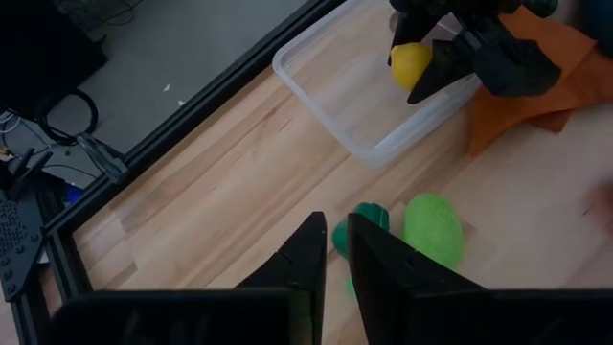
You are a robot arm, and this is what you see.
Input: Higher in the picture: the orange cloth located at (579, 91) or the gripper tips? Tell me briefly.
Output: In the picture, the orange cloth located at (579, 91) appears higher than the gripper tips.
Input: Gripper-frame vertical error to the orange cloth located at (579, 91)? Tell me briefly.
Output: A correction of 3.3 centimeters up.
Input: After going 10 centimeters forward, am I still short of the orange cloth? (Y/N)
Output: Y
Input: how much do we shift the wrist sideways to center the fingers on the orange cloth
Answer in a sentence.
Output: That's 22.8 centimeters to the right.
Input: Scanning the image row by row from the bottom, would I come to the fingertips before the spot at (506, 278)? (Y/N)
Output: N.
